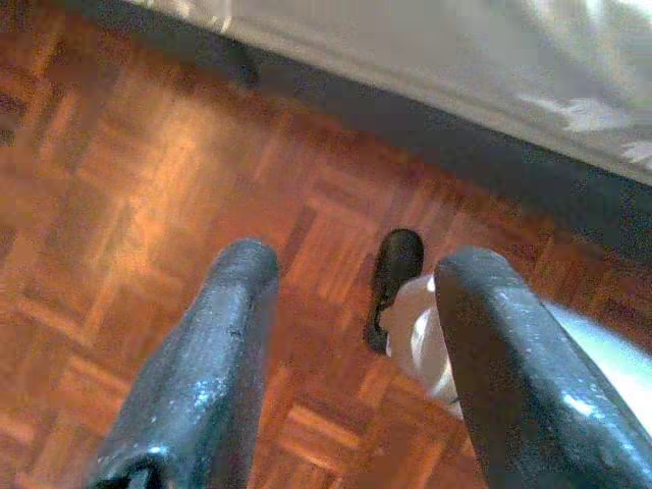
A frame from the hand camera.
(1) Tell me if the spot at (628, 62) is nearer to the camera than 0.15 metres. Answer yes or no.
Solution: no
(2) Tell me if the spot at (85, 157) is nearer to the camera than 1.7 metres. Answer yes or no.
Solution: yes
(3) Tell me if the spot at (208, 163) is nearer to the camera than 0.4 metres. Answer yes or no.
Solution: no
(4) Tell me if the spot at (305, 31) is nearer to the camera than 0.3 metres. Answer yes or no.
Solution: no
